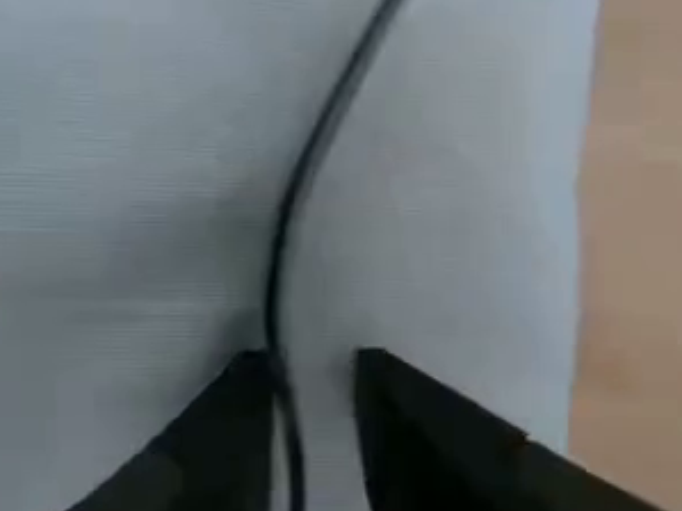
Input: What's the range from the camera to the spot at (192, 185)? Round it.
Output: 0.10 m
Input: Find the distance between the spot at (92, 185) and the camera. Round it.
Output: 0.10 m
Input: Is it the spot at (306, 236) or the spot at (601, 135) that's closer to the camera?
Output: the spot at (306, 236)
